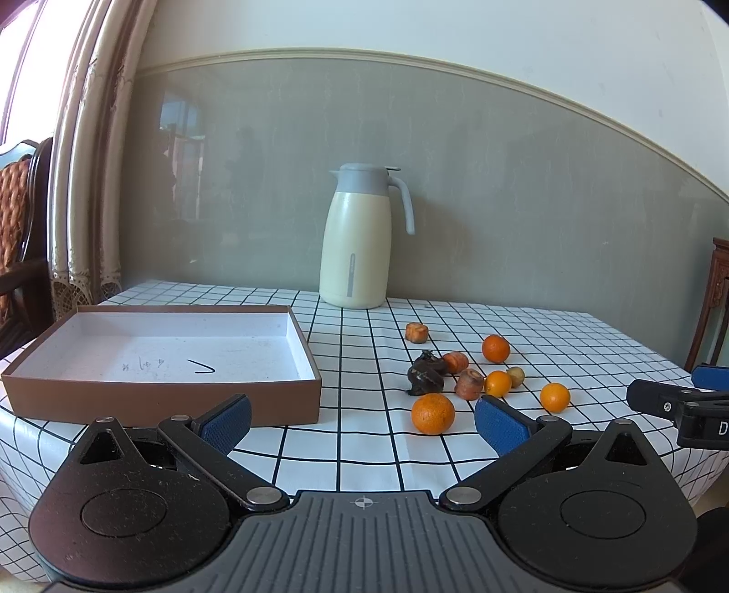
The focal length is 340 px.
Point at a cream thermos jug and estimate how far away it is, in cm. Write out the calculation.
Position in the image: (358, 237)
Edges: (360, 309), (376, 166)
Size in the image = sqrt((376 - 360)**2 + (309 - 166)**2) = 144 px
Real size ~ 27.2 cm
Depth = focal length * real size / size in the image = 340 * 27.2 / 144 = 64.2 cm
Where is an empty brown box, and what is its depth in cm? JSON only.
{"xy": [160, 354], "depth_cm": 37.4}
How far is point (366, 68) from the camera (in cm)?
62.7
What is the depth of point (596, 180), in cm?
71.6
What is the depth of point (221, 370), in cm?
36.6
